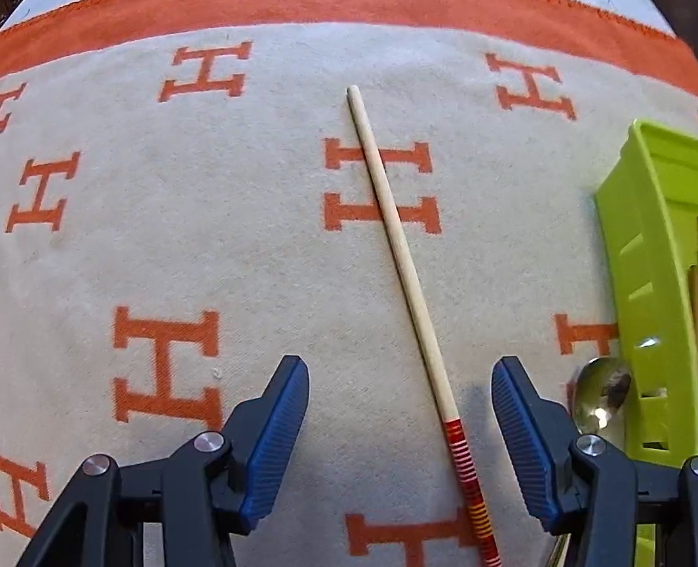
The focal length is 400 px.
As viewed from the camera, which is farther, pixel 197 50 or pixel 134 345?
pixel 197 50

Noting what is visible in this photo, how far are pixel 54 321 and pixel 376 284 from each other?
142mm

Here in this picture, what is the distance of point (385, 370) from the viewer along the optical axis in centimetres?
14.0

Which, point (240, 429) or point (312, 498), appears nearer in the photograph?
point (240, 429)

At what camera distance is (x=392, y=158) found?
0.166 m

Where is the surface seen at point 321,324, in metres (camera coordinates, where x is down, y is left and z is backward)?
(0.015, 0.010, -0.144)

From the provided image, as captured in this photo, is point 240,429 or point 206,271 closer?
point 240,429

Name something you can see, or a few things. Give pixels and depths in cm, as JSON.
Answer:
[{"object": "cloth", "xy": [134, 227], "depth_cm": 15.5}, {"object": "green tray", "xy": [652, 186], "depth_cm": 11.4}, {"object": "single chopstick", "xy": [397, 252], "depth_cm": 14.9}, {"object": "spoon", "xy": [597, 397], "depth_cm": 12.7}]

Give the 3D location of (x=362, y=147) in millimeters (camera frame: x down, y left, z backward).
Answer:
(-58, -5, -167)

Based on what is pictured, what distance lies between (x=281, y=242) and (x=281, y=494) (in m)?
0.093

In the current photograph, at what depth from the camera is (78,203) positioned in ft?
0.520

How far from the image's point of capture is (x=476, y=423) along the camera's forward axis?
134 mm

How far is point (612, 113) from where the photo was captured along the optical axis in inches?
7.12

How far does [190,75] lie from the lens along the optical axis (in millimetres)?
181

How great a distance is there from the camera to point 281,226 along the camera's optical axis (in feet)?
0.510

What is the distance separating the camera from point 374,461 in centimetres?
13.0

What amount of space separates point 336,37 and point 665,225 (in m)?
0.184

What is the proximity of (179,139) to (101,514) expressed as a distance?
0.523 feet
